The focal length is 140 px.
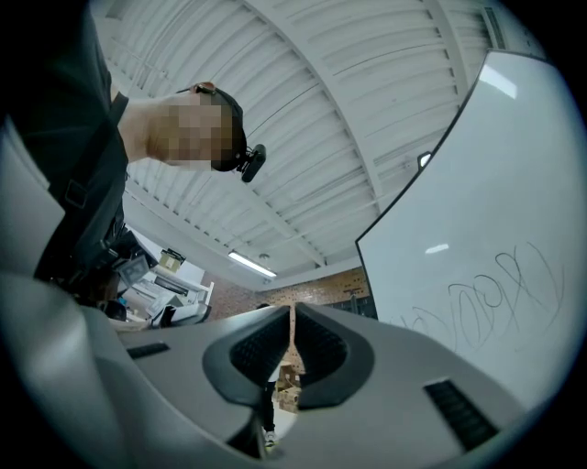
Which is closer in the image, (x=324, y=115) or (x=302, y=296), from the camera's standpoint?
(x=324, y=115)

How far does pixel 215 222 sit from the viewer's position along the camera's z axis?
2.355 meters

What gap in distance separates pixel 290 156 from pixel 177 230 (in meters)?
2.682

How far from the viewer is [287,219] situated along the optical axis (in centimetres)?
228.8

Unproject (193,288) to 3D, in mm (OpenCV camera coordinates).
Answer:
(-1826, 1027, 2195)

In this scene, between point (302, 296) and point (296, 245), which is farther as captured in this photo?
point (302, 296)

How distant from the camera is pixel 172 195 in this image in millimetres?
1883

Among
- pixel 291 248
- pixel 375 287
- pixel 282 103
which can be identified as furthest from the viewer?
pixel 291 248

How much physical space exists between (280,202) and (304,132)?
101.5 centimetres

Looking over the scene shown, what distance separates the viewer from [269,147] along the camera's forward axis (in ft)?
4.693

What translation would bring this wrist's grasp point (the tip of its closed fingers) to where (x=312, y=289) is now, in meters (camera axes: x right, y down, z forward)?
(0.473, 1.224, 2.879)

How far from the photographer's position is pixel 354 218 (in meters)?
2.224

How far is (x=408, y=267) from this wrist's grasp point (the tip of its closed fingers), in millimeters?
541

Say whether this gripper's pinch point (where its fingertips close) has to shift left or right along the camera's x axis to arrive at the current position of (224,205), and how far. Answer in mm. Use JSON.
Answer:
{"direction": "left", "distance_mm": 1063}

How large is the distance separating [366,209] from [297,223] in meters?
1.155

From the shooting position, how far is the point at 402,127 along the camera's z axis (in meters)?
1.106

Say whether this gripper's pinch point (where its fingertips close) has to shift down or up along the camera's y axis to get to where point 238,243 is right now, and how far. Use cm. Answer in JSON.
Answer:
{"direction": "down", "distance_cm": 15.5}

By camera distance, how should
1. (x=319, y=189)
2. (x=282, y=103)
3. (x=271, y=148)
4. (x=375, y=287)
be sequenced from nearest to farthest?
(x=375, y=287) → (x=282, y=103) → (x=271, y=148) → (x=319, y=189)

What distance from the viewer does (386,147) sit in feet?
4.292

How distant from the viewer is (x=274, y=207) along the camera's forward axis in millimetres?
2103

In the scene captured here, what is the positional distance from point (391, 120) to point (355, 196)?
1.084 meters

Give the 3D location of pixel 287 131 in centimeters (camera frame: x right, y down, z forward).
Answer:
(-4.3, -109.9, 129.9)

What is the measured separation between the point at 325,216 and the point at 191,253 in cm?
282.0

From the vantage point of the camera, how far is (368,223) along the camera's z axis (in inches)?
90.84

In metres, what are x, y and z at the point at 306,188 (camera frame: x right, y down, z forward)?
(0.206, -0.615, 1.830)

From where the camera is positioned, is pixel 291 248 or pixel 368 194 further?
pixel 291 248

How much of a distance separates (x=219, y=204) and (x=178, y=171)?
0.798 metres
